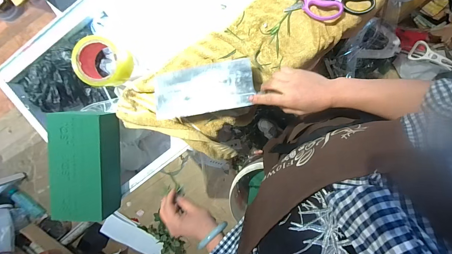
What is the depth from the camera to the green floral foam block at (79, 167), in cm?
52.5
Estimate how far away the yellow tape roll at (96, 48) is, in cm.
52.5
